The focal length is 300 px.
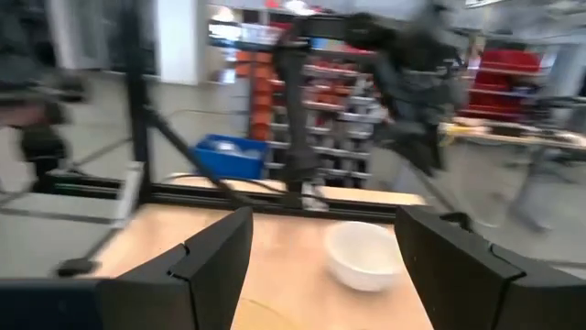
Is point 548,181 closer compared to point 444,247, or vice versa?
point 444,247

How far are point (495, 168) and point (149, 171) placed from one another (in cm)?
416.7

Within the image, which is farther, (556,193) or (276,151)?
(556,193)

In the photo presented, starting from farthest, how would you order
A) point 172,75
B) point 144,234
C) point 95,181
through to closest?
point 172,75 → point 95,181 → point 144,234

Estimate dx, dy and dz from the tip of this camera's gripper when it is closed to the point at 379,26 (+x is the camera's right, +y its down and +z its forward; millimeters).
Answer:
(112, -222, 316)

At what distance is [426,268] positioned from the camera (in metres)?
0.09

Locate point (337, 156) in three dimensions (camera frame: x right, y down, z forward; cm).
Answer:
(34.0, -8.4, 235.5)

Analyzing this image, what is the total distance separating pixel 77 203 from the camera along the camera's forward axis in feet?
7.06

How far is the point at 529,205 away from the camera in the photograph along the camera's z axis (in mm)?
2642

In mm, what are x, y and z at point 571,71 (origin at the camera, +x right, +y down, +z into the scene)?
(3820, -1308, 4051)

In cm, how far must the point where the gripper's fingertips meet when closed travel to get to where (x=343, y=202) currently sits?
67.2

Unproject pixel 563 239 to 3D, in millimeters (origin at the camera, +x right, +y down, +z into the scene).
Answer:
(2110, 570, 2303)

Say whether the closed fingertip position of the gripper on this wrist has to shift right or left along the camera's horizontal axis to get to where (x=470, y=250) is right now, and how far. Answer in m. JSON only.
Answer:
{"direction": "right", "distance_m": 0.031}

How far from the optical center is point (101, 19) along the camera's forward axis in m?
4.85

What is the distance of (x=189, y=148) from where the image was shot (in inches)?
26.33

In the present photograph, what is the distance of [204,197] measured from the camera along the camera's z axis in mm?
732

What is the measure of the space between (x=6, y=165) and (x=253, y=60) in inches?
88.12

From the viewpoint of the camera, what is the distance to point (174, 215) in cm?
67.7

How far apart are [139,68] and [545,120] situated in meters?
3.77

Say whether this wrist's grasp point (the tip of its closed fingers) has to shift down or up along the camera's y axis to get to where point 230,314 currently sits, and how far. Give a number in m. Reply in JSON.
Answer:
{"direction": "down", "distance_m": 0.023}

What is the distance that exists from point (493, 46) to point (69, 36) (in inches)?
254.37

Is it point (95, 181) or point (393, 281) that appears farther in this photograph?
point (95, 181)

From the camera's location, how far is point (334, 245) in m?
0.57

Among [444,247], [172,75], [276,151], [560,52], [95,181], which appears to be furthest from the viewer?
[172,75]

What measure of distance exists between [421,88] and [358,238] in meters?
0.32

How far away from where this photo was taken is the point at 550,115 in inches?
117.60

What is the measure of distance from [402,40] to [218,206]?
0.53 m
